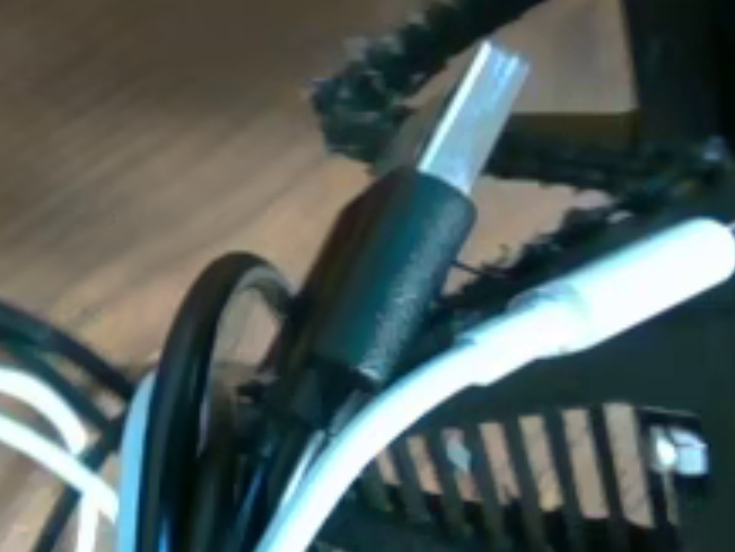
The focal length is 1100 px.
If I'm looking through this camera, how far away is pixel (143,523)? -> about 0.088 m
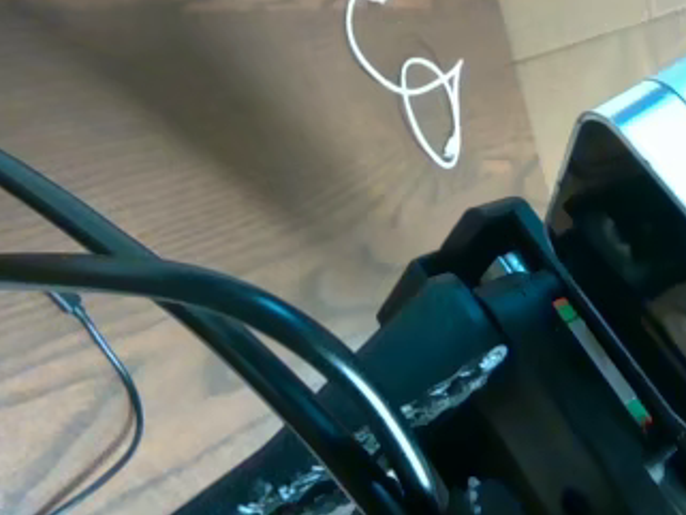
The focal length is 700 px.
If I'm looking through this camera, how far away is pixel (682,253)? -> about 0.082 m
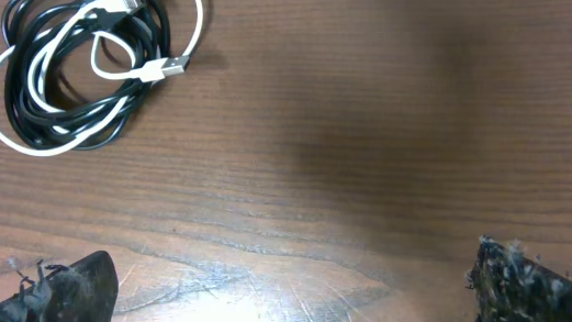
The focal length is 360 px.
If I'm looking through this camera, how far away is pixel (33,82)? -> about 0.210 m
